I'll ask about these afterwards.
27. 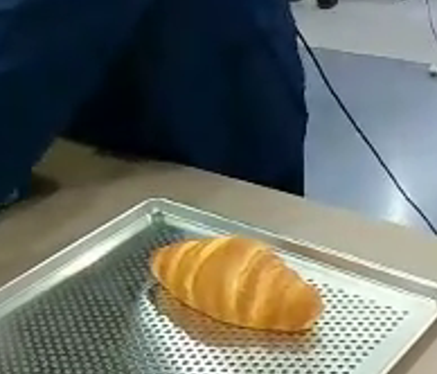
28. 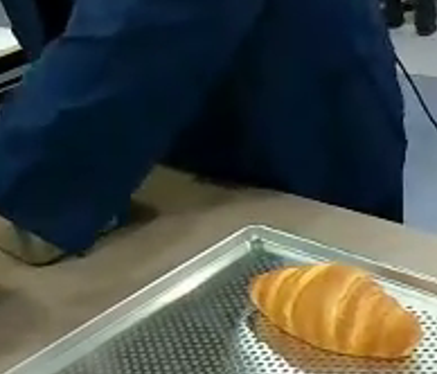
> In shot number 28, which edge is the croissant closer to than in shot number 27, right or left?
right
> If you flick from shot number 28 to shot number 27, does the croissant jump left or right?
left
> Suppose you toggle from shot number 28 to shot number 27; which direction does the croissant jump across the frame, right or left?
left
